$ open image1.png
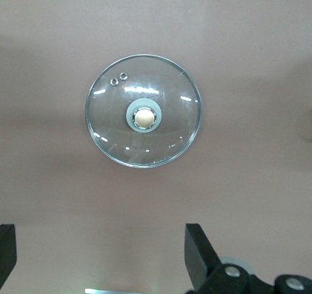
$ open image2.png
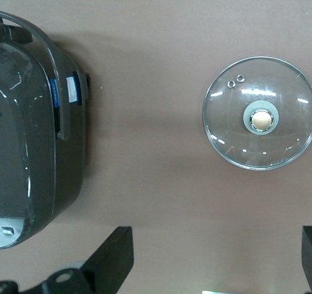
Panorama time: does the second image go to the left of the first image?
yes
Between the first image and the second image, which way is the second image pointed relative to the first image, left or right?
left
